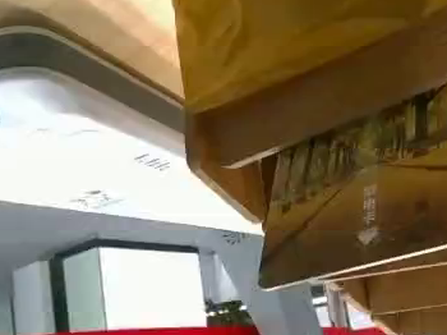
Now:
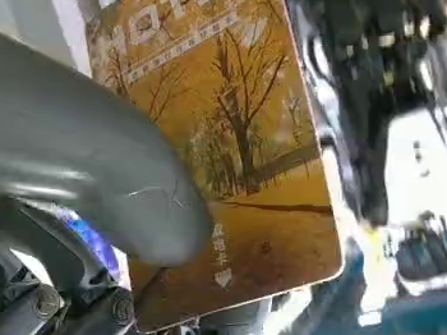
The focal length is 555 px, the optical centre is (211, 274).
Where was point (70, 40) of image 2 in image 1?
hidden
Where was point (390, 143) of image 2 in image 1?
out of view
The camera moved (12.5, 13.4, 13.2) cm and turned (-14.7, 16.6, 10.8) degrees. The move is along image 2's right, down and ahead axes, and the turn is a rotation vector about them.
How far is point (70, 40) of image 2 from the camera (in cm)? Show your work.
Same point in image 1: hidden, so can't triangulate
Depth by eye ≈ 149.0 cm
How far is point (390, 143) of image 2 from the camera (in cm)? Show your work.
Same point in image 1: out of view, so can't triangulate
Depth by eye ≈ 187.1 cm
